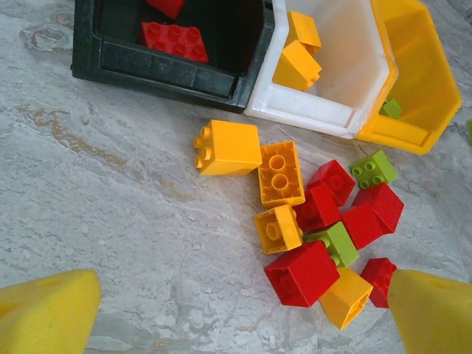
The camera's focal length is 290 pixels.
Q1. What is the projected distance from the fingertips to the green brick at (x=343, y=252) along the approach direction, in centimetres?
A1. 10.9

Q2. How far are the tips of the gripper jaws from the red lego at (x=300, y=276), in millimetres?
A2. 119

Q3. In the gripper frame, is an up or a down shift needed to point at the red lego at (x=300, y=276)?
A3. down

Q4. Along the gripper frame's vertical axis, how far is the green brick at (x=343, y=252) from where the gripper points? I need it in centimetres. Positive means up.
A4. -7.8

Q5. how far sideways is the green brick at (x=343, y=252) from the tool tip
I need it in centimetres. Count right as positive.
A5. 7.8

